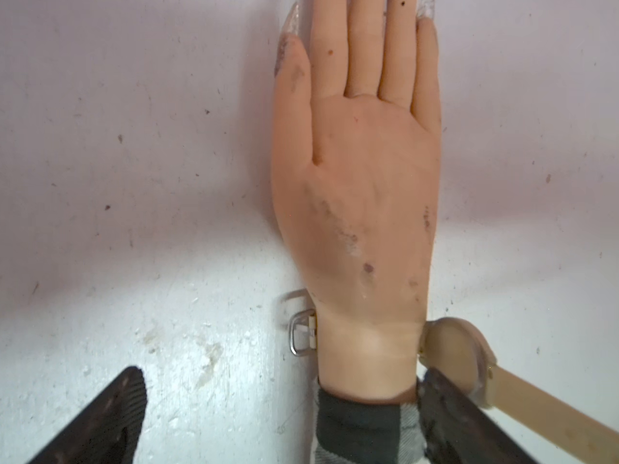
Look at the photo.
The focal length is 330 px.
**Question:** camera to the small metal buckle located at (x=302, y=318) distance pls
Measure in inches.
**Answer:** 6.5in from the camera.

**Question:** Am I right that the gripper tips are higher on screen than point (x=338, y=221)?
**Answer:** No.

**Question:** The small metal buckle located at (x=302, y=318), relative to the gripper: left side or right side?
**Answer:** It's right for the small metal buckle located at (x=302, y=318).

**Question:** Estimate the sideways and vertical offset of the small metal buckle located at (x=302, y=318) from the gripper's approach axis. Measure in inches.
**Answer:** To line the gripper up with the small metal buckle located at (x=302, y=318) in its own frame, it should move 0.5in right and 1.4in down.

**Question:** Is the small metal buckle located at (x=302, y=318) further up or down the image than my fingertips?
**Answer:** In the image, the small metal buckle located at (x=302, y=318) appears further up.

